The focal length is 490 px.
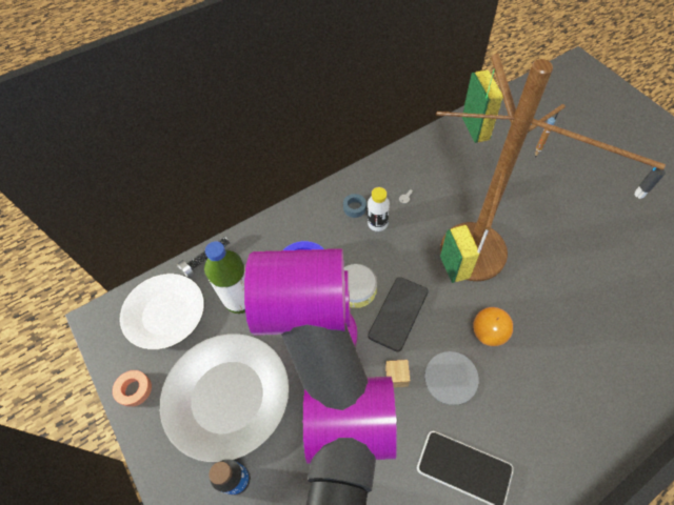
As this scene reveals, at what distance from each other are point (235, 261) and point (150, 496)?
0.402 m

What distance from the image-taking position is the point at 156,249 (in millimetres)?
1505

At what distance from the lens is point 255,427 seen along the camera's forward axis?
85.3cm

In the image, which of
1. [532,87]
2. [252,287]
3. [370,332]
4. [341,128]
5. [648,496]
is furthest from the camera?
[341,128]

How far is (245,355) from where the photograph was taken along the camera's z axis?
91.9 cm

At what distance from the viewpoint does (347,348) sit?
0.520 metres

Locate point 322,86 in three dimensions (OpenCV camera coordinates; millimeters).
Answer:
(-38, -463, 1375)

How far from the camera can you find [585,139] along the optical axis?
2.067ft

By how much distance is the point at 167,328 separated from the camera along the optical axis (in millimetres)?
960

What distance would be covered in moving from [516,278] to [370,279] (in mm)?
302

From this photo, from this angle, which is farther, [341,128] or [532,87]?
[341,128]

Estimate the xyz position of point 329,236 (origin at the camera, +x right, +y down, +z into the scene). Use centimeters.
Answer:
(-1.6, -3.5, 105.0)

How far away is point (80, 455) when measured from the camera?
4.751 feet

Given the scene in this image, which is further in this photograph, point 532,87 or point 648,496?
point 648,496

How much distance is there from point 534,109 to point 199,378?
2.344ft

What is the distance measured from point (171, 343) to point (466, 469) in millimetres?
566

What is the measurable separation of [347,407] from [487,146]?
2.745ft

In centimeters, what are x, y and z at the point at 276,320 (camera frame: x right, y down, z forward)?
(-6.0, 6.8, 49.7)

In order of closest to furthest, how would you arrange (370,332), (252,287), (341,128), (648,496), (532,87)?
(252,287) < (532,87) < (648,496) < (370,332) < (341,128)

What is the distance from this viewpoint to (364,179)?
1121 mm

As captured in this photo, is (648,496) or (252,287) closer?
(252,287)

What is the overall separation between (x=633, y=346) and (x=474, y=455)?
0.377m

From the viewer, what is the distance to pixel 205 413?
87.6 cm
